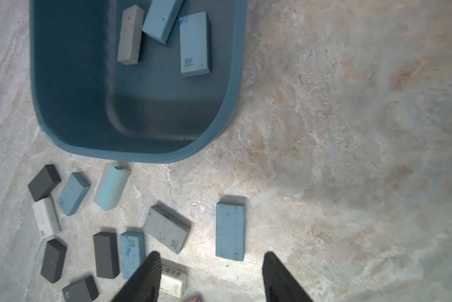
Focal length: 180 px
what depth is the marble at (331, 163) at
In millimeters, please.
143 mm

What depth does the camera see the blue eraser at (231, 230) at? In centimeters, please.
15.9 cm

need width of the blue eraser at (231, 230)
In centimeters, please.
2.6 cm

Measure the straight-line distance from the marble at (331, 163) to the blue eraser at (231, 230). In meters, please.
0.096 m

